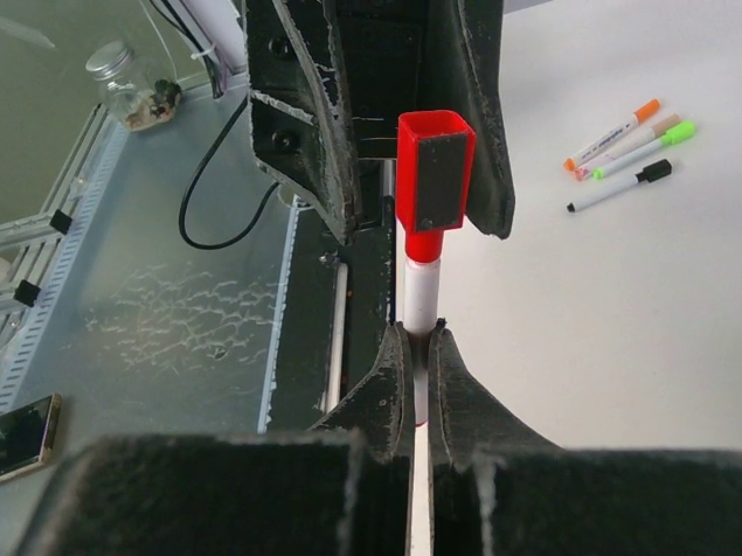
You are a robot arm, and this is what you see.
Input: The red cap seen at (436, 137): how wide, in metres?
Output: 0.015 metres.
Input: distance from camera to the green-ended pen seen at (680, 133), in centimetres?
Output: 49.5 centimetres.
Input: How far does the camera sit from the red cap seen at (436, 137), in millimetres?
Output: 96 millimetres.
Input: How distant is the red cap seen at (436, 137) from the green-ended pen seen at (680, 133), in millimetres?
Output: 484 millimetres.
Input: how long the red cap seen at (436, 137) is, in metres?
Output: 0.034 metres.
